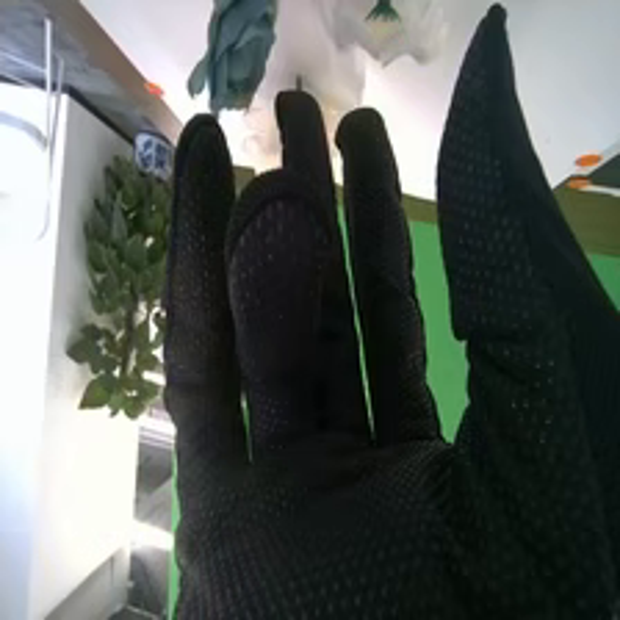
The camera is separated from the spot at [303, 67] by 16.8 centimetres.
